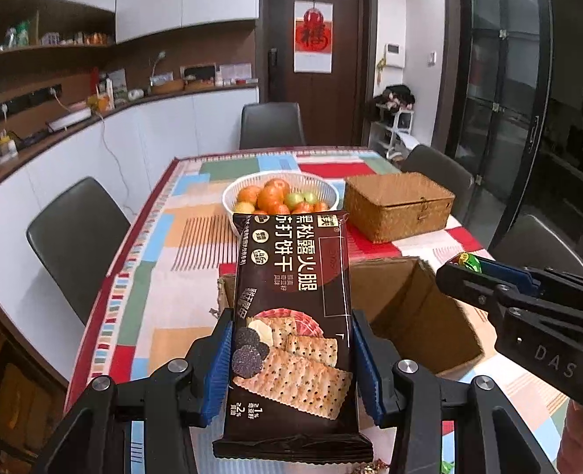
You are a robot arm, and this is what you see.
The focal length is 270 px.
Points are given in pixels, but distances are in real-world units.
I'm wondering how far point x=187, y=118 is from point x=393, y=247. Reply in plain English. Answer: The vector from point x=393, y=247 to point x=187, y=118 has a length of 1.66 metres.
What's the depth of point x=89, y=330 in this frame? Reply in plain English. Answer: The camera depth at point x=89, y=330 is 0.35 metres.
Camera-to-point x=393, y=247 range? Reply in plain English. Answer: The camera's distance to point x=393, y=247 comes out to 0.55 metres.
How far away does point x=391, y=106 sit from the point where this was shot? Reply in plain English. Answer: In camera coordinates, point x=391, y=106 has a depth of 1.82 metres.
